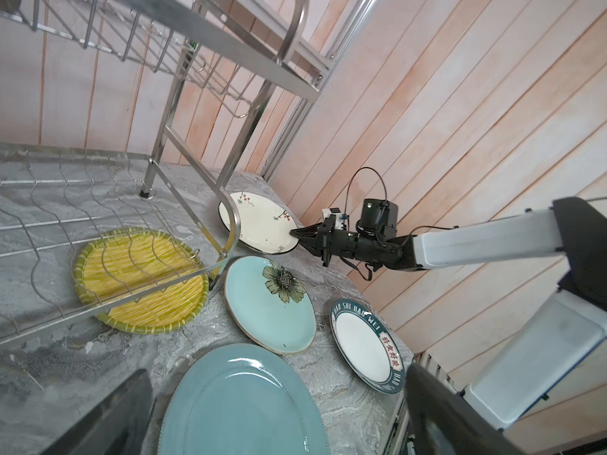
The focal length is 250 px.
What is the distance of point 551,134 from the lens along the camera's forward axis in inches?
23.62

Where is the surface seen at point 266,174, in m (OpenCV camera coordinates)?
(-0.144, -0.180, 0.942)

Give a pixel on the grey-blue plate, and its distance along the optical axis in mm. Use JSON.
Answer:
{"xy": [239, 406], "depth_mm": 319}

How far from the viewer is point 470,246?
16.47 inches

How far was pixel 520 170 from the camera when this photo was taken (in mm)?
627

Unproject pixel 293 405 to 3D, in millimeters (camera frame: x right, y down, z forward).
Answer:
(-17, 240, 363)

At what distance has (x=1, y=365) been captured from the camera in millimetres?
213

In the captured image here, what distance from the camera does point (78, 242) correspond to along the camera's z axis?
0.336 m

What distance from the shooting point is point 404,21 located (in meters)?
0.716

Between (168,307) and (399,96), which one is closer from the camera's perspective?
(168,307)

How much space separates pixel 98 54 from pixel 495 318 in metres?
0.983

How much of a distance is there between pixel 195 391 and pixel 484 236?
445 millimetres

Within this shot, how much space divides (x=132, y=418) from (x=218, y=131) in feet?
2.387

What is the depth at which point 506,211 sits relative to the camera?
642 millimetres

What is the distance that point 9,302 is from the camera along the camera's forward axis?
0.814 ft

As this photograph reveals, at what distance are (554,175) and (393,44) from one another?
1.559ft

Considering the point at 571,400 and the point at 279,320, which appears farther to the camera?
the point at 571,400

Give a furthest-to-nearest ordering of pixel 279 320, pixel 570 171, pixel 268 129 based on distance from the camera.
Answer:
pixel 268 129 > pixel 570 171 > pixel 279 320
